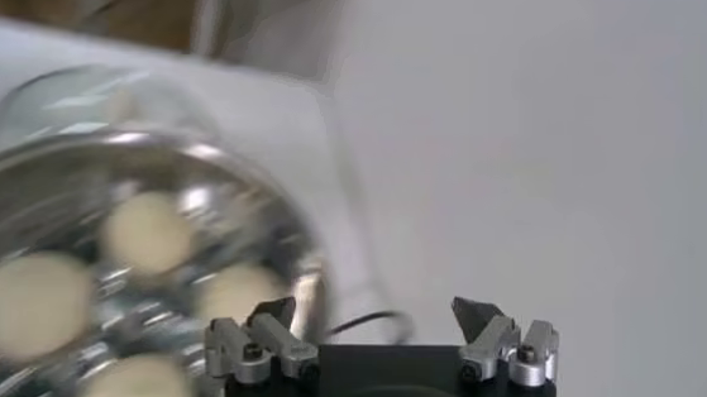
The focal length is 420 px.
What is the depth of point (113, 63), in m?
0.682
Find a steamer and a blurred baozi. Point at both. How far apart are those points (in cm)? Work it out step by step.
Steamer: at (304, 267), depth ~ 36.7 cm
Blurred baozi: at (148, 234), depth ~ 35.9 cm
Gap across the image ~ 13.8 cm
Depth gap = 36.7 - 35.9 = 0.8 cm
Distance = sqrt(gap across the image**2 + depth gap**2) = sqrt(13.8**2 + 0.8**2) = 13.8 cm
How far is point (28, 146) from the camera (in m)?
0.320
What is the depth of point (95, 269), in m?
0.363
